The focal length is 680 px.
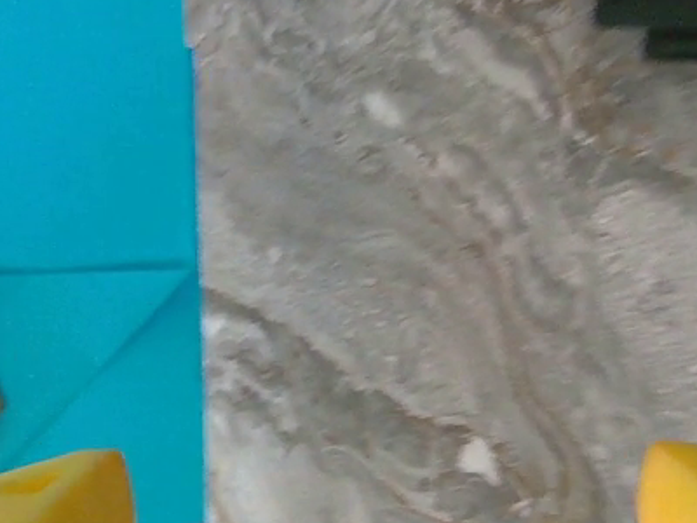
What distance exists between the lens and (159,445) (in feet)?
0.82

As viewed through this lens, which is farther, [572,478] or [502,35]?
[502,35]

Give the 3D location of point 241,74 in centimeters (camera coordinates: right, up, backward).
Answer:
(-7.2, 12.7, -45.7)

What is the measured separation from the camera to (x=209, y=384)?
45.3cm

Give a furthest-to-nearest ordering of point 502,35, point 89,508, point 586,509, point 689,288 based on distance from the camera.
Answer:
point 502,35
point 586,509
point 689,288
point 89,508

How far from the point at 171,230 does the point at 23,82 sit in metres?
0.07

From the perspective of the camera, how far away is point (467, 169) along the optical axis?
309mm

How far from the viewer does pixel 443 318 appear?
31.4cm

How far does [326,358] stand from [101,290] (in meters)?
0.16

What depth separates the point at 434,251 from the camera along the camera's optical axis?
321 mm

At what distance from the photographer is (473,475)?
297 mm

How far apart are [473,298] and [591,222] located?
0.07m

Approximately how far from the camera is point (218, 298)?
0.46m

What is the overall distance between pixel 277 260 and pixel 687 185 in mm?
240

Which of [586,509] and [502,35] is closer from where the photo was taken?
[586,509]

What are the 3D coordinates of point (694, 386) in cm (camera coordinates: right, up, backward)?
(11.9, -4.3, -23.1)

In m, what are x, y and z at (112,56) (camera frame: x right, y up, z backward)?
(-0.083, 0.072, -0.239)

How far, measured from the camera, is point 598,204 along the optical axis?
262 millimetres

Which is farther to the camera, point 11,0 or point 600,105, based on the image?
point 600,105

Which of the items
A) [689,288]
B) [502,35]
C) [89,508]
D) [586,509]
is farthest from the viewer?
[502,35]

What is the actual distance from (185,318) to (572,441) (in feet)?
0.51

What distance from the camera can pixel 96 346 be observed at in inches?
9.46

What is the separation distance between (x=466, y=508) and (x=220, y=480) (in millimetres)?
192
